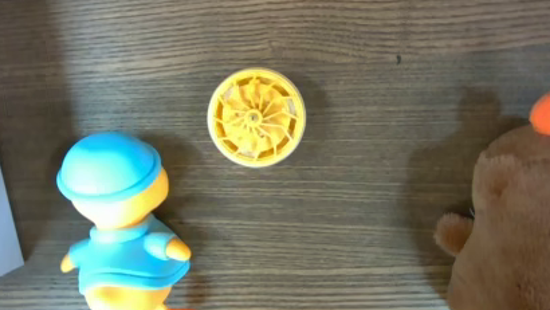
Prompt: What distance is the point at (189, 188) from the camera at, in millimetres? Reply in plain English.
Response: The point at (189, 188) is at a depth of 259 millimetres.

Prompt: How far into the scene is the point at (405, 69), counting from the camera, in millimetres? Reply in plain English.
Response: Seen from the camera, the point at (405, 69) lies at a depth of 248 millimetres.

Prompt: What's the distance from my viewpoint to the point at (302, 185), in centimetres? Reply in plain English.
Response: The depth of the point at (302, 185) is 25.5 centimetres.

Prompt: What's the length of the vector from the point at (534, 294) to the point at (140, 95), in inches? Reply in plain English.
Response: The actual distance between the point at (534, 294) and the point at (140, 95) is close to 8.8 inches.

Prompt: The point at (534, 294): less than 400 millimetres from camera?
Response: yes

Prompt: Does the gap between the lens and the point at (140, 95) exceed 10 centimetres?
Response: yes

